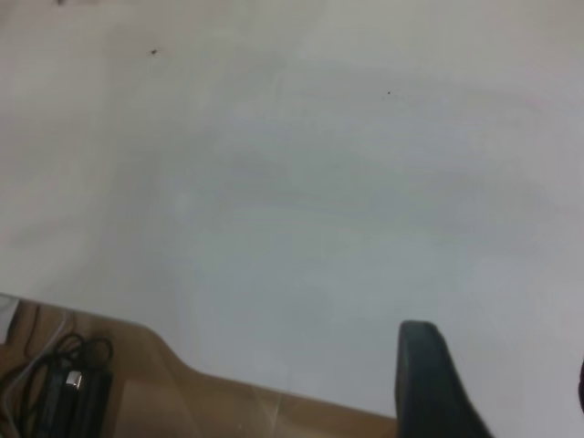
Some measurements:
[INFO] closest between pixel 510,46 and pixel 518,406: pixel 518,406
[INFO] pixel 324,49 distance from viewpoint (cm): 50.2
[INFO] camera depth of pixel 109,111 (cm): 49.8
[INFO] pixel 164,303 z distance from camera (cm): 43.5
